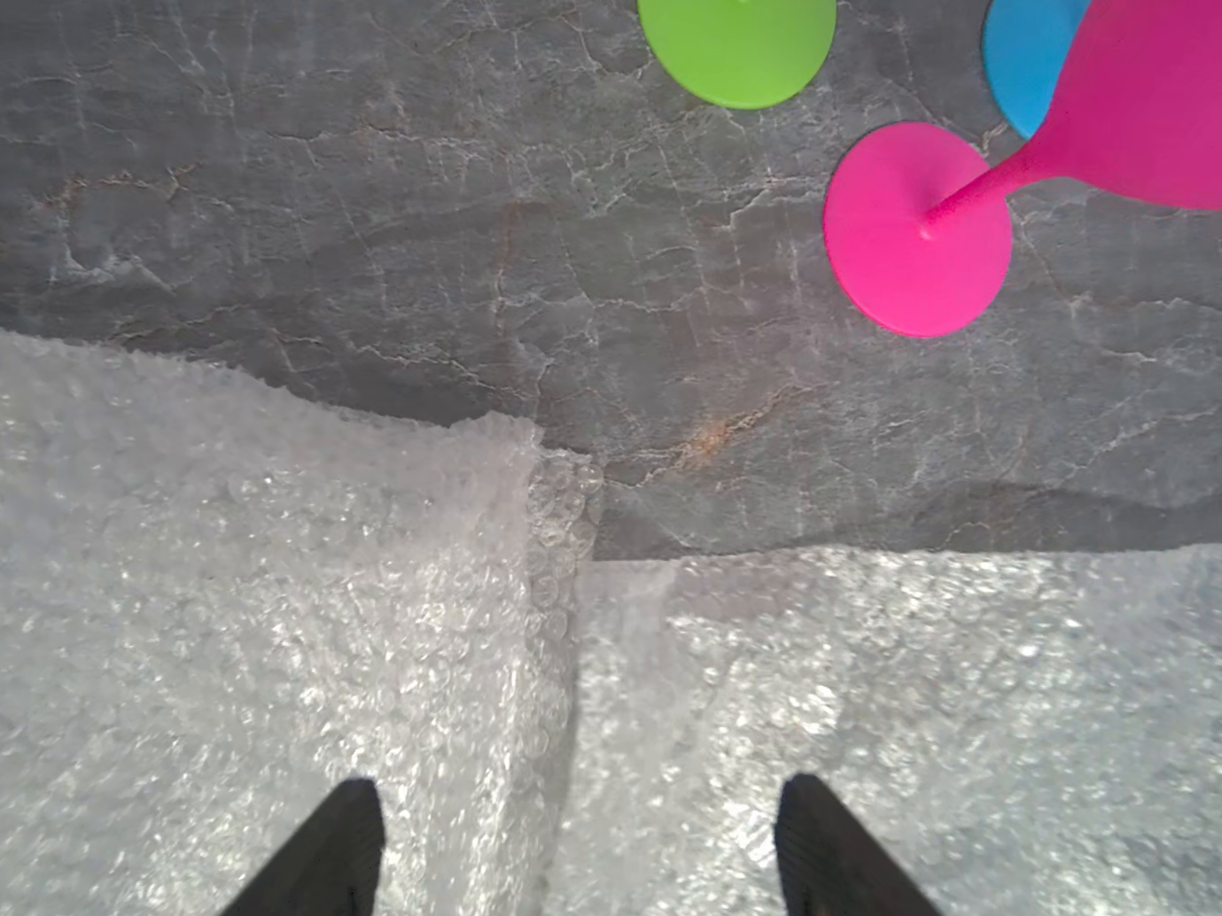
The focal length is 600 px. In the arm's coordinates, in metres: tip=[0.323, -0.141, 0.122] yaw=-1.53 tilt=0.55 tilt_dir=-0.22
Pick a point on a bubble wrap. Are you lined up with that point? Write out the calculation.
Bubble wrap: pixel (1111, 739)
Where the gripper would land: (518, 661)
Offset right in the image: about 0.228 m
Offset up in the image: about -0.038 m
Image right, in the arm's axes = (cos(yaw), sin(yaw)) = (cos(-1.53), sin(-1.53)) = (0.041, -0.999)
Image up, in the arm's axes = (-sin(yaw), cos(yaw)) = (0.999, 0.041)
Move = offset right * image right + offset up * image up = 0.228 * (0.041, -0.999) + (-0.038) * (0.999, 0.041) = (-0.029, -0.229) m
Target = tip + move = (0.323, -0.141) + (-0.029, -0.229) = (0.294, -0.370) m
Length of the move = sqrt((-0.029)^2 + (-0.229)^2) = 0.231 m
Lined up (within 0.02 m)? 0.231 >= 0.02, so no
